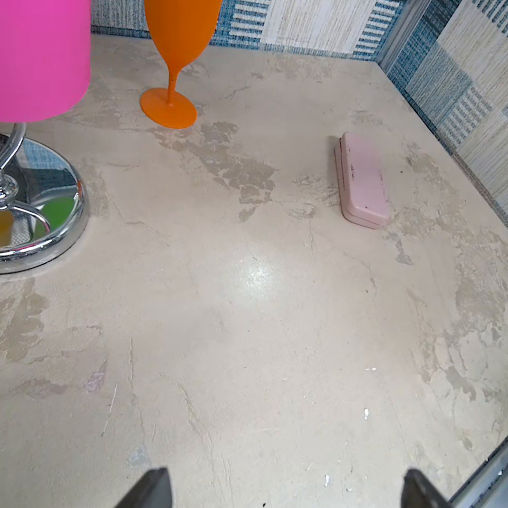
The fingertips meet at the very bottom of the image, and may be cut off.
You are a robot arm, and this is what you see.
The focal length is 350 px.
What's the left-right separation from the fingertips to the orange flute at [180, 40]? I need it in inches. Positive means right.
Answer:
-4.5
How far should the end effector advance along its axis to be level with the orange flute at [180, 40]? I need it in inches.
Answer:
15.5
